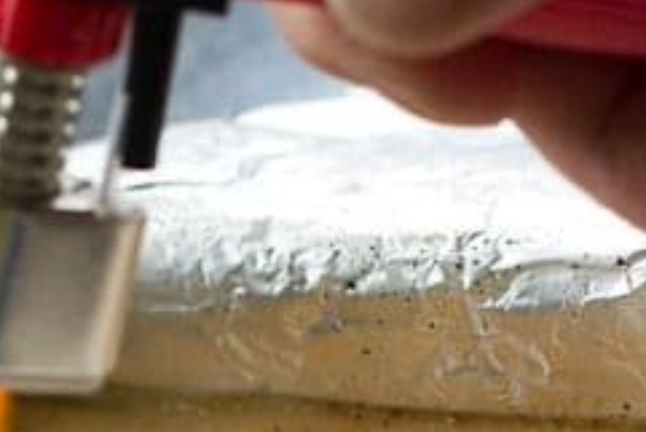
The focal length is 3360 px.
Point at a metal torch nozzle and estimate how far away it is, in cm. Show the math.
Location: (22, 248)
Edges: (22, 390), (25, 65)
Span in pixels = √((25 − 22)² + (390 − 65)²) = 325 px
Real span ≈ 3.6 cm
Distance from the camera = focal length × real span ÷ span in pixels = 3360 × 3.6 ÷ 325 = 37.2 cm
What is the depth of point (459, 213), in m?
0.54
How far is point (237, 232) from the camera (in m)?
0.55
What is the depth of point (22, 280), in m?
0.37
